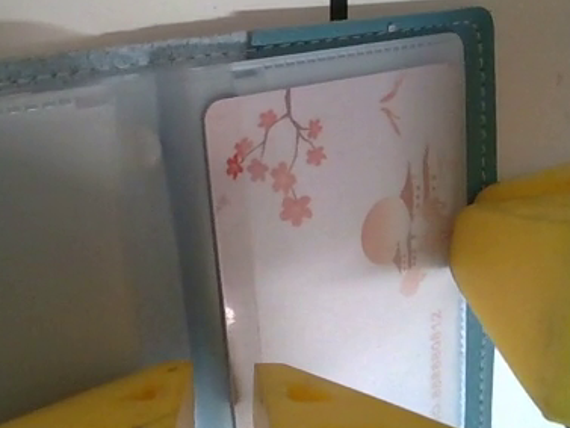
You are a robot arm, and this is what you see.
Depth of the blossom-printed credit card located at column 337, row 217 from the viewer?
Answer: 11.6 cm
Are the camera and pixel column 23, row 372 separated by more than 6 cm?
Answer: yes
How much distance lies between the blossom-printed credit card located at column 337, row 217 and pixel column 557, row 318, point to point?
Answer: 4.0 cm
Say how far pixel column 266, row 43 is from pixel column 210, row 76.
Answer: 1.2 cm
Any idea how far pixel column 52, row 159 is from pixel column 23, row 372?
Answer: 3.3 cm
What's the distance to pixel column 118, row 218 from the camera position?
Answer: 9.2 cm
